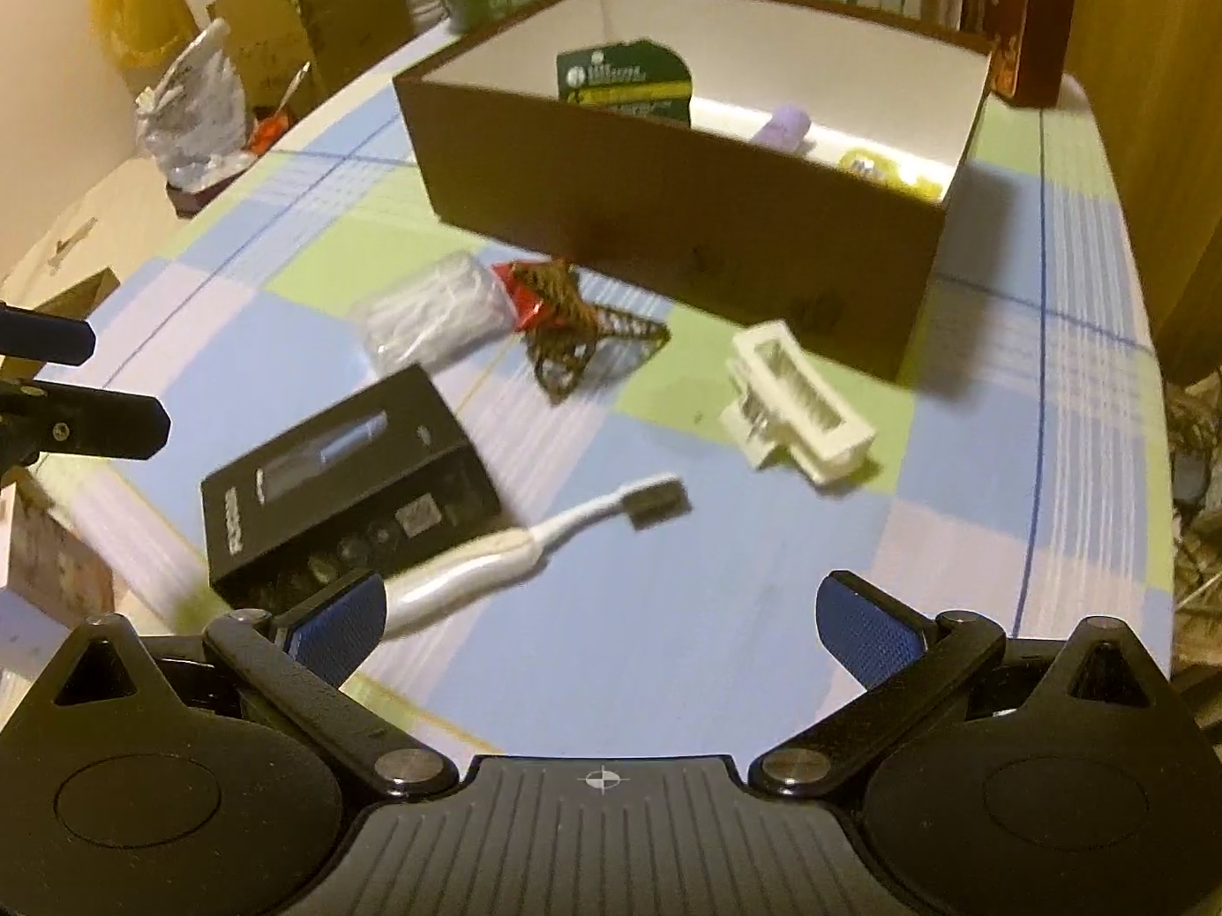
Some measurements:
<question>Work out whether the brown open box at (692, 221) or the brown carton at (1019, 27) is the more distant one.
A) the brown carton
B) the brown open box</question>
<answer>A)</answer>
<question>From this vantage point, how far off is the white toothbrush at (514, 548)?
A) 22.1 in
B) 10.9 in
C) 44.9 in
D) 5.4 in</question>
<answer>B)</answer>
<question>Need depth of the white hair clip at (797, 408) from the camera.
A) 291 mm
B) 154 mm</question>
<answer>A)</answer>
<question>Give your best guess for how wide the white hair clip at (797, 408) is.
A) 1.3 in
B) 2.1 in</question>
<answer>B)</answer>
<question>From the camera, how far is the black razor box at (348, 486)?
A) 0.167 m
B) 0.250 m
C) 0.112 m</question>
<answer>B)</answer>
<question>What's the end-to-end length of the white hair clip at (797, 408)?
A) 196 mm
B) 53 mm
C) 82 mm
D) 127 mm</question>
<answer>C)</answer>
